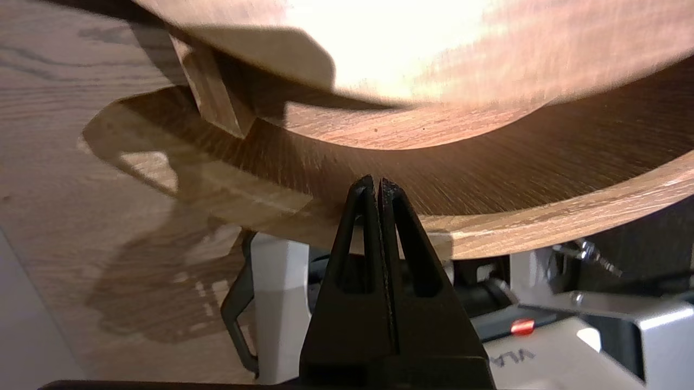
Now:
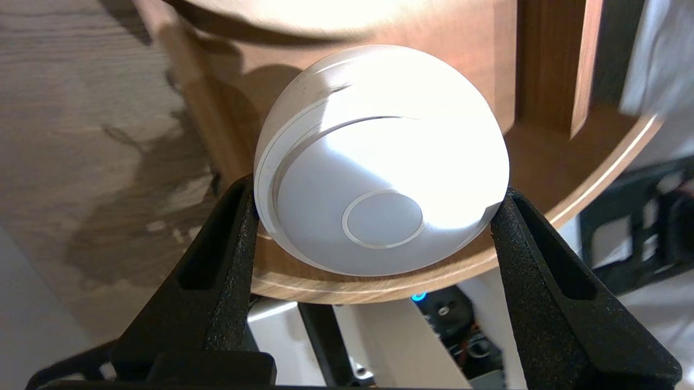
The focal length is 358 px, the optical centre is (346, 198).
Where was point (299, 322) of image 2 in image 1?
out of view
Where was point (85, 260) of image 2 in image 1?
[102, 310]
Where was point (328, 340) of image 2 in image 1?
out of view
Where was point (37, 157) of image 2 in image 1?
[67, 202]
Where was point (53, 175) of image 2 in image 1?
[81, 221]
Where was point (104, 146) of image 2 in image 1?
[135, 193]
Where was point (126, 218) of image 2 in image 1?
[148, 268]
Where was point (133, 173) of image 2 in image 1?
[160, 221]
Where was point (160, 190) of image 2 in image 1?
[186, 241]
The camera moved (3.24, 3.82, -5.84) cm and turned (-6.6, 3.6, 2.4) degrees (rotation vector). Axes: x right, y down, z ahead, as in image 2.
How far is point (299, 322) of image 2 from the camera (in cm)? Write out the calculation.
In image 1: out of view, so can't triangulate
Depth by eye ≈ 34.8 cm
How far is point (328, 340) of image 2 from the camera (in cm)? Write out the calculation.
In image 1: out of view, so can't triangulate
Depth by eye ≈ 35.8 cm
